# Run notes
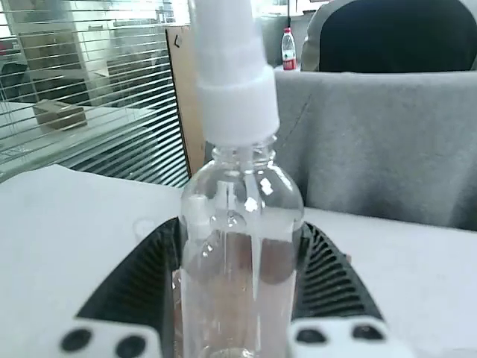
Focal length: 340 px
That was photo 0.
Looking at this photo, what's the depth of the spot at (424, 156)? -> roughly 46.9 cm
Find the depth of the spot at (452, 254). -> roughly 40.4 cm
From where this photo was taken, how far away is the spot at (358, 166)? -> roughly 50.0 cm
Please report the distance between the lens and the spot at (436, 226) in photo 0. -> roughly 45.2 cm
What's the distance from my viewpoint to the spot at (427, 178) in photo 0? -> roughly 48.1 cm
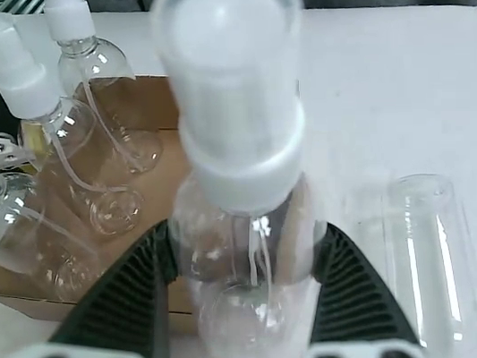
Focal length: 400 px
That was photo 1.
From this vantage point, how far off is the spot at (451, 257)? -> roughly 23.7 cm
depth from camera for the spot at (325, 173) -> roughly 28.7 cm
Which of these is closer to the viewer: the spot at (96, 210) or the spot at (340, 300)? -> the spot at (340, 300)
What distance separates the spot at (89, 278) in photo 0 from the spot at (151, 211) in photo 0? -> roughly 15.3 cm
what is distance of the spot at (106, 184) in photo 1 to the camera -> roughly 29.4 cm
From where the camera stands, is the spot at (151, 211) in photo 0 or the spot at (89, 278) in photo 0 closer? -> the spot at (89, 278) in photo 0
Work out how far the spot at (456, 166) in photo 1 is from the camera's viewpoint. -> roughly 27.6 cm
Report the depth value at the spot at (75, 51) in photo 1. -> roughly 25.0 cm
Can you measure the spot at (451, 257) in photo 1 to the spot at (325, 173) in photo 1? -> roughly 9.6 cm
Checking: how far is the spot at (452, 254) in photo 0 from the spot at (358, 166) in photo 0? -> roughly 16.7 cm
